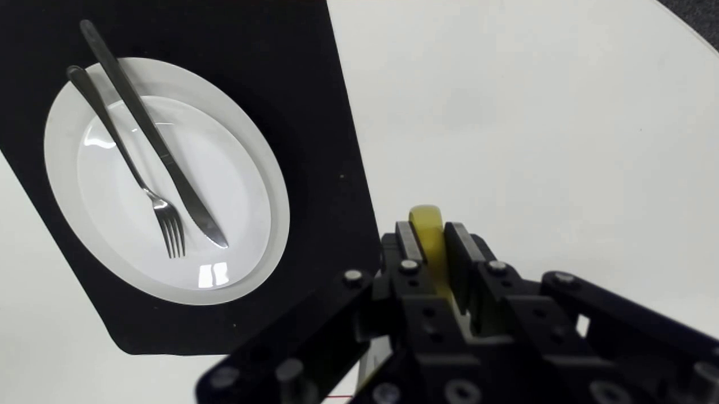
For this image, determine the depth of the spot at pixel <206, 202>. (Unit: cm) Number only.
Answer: 36.1
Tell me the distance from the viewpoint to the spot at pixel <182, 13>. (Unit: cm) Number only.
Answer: 30.8
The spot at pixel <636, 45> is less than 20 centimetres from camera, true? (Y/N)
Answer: N
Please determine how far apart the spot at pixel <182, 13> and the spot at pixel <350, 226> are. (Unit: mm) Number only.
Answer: 225
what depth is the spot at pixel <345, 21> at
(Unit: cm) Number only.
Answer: 29.0
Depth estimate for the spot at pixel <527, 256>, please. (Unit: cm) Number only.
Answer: 34.5
